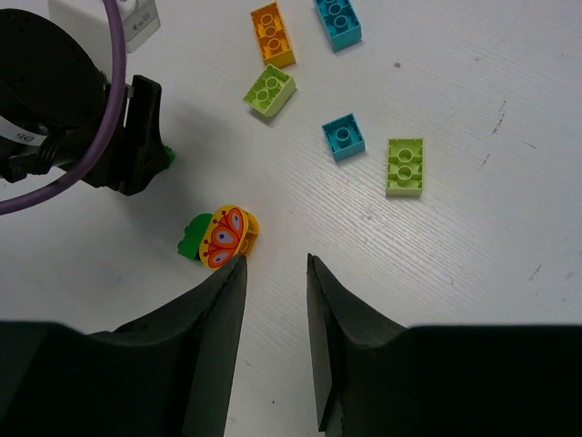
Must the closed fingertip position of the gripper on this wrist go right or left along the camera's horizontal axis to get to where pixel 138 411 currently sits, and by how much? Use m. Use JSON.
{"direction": "left", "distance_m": 0.017}

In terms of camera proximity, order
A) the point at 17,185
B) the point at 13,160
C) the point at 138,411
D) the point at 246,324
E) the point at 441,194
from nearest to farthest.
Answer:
the point at 138,411 → the point at 13,160 → the point at 441,194 → the point at 246,324 → the point at 17,185

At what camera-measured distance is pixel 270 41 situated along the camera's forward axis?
14.52 inches

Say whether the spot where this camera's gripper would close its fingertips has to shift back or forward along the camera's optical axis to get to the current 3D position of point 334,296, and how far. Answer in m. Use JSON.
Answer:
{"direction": "back", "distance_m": 0.049}

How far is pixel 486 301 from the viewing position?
0.297 m

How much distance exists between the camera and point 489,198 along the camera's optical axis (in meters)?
0.311

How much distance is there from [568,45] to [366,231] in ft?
0.807

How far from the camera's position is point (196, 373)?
73mm

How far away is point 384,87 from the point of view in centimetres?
35.3

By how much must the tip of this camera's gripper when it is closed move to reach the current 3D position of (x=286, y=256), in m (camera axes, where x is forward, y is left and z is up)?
(0.198, -0.002, -0.015)

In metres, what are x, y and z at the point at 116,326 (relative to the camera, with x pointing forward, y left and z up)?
(0.379, 0.187, -0.110)

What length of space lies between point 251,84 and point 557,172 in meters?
0.307

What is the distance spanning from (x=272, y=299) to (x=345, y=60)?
0.837ft

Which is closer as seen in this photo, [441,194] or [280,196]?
[441,194]

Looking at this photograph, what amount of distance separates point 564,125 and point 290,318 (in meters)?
0.297

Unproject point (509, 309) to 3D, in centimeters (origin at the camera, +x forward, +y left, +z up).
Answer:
(29.2, -18.1, -7.0)

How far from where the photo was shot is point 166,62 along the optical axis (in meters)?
0.425

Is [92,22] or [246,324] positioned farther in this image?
[246,324]

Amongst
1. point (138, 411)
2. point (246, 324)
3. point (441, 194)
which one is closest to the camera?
point (138, 411)

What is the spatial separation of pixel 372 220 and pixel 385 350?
0.298 meters

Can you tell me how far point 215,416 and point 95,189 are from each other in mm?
398

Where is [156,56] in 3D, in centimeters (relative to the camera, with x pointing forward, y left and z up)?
(43.0, 16.4, 20.3)

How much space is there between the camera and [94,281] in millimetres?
396

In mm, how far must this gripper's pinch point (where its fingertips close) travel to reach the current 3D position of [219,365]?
58

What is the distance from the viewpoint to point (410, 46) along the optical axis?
1.160 feet

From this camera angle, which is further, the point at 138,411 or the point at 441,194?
the point at 441,194

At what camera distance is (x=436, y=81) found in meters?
0.341
